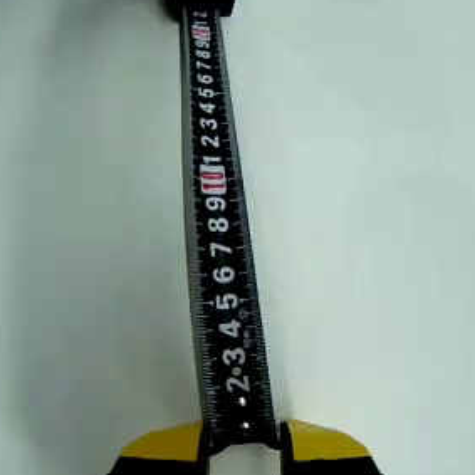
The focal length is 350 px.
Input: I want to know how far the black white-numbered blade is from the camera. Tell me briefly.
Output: About 0.121 m.
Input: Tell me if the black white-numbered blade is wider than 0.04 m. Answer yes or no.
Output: No.
